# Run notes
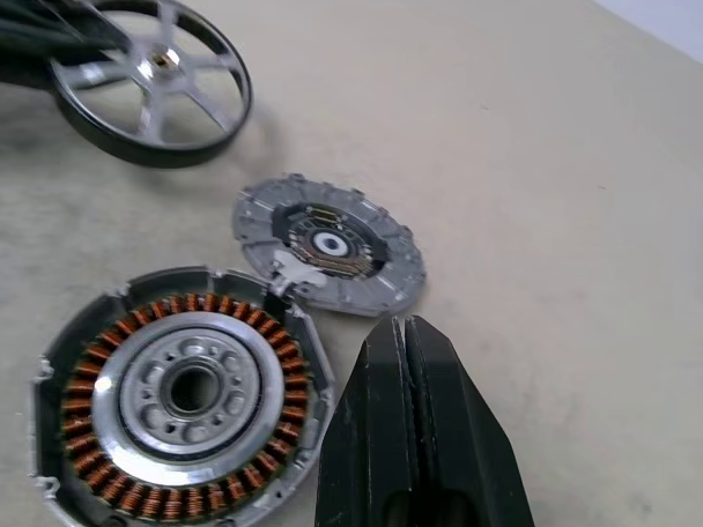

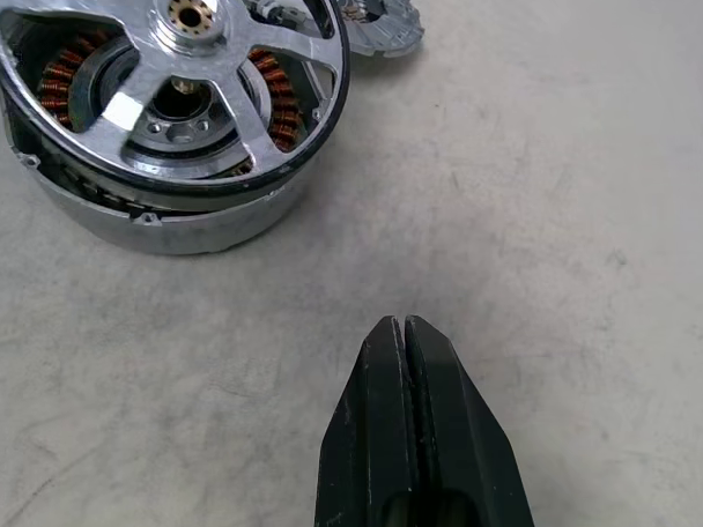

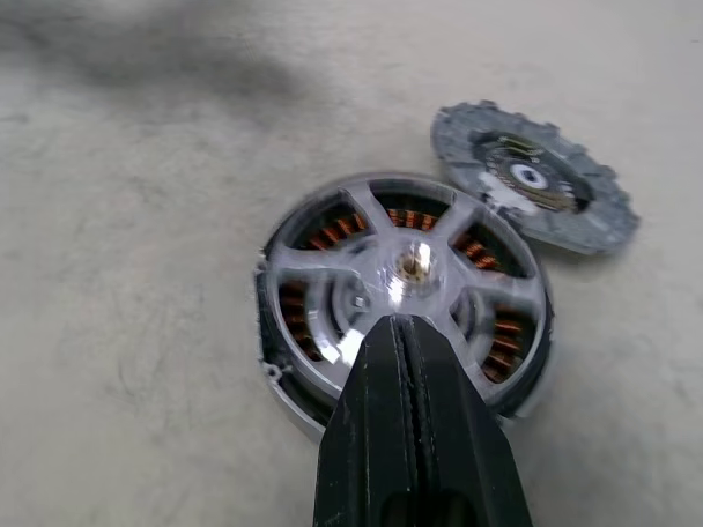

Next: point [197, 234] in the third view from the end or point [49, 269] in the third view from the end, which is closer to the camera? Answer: Point [49, 269] in the third view from the end.
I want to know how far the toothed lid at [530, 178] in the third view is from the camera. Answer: 0.170 m.
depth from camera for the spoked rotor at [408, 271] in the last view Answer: 0.116 m.
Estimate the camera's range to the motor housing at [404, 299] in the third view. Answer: 0.113 m.
